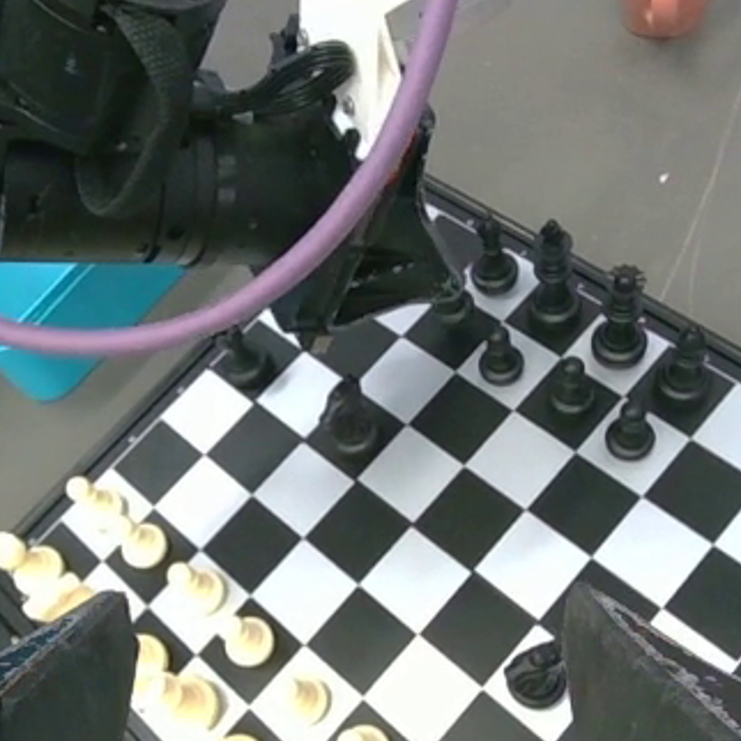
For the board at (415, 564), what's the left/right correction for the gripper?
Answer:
23 mm right
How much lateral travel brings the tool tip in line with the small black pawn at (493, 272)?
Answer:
63 mm right
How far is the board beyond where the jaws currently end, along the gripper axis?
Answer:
149 mm
